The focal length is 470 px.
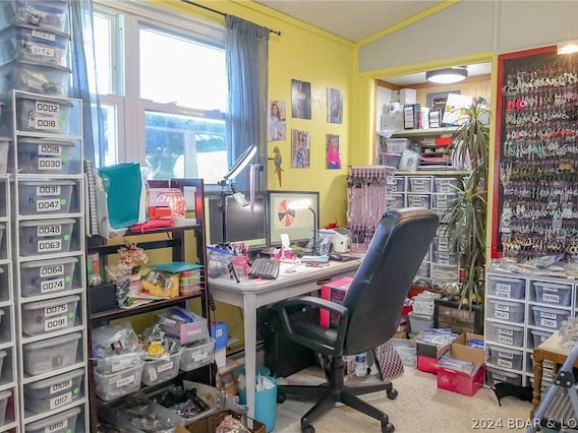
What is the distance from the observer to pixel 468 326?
335 centimetres

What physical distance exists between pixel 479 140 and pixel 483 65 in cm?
89

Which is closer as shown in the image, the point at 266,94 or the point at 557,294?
the point at 557,294

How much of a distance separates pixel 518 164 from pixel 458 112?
1.04m

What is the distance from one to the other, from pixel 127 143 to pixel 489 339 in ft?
7.84

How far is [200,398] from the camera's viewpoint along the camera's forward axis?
92.0 inches

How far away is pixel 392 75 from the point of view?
3.81 meters

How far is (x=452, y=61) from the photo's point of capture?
3442mm

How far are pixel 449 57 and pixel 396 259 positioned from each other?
6.65 feet

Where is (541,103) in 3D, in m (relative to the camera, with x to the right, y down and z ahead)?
(1.61, -0.72, 2.97)

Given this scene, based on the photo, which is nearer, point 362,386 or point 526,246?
point 362,386

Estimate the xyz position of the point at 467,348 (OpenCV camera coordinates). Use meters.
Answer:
(1.12, 0.83, 2.93)

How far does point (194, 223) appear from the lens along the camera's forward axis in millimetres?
2399

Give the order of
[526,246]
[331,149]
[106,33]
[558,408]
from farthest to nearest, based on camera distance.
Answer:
[331,149]
[526,246]
[106,33]
[558,408]

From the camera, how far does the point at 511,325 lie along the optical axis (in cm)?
276

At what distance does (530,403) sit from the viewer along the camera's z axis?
2644mm

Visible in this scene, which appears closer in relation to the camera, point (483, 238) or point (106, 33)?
point (106, 33)

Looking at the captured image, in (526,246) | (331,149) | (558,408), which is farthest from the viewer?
(331,149)

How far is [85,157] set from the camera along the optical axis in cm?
221

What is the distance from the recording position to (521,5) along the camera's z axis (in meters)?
3.06

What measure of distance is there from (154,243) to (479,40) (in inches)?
102

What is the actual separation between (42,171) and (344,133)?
2.69m

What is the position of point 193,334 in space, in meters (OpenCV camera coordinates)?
(-0.46, 0.57, 2.28)
